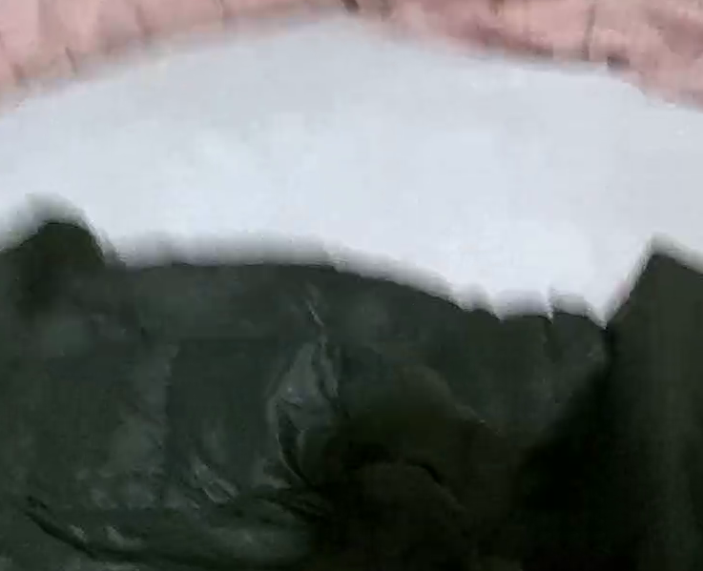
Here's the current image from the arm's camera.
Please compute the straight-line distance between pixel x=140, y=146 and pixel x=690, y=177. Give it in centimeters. approximately 41.8 cm
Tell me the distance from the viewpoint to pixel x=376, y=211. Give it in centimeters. approximately 33.5 cm
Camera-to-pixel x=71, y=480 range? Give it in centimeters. approximately 17.7 cm
